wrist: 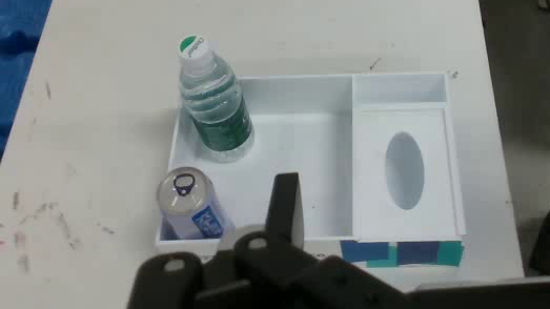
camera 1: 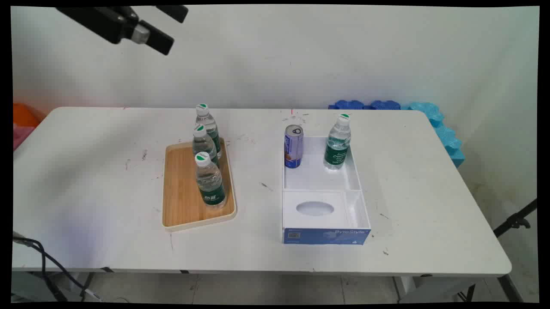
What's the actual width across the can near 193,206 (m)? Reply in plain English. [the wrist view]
Side to side, the width of the can near 193,206 is about 0.051 m.
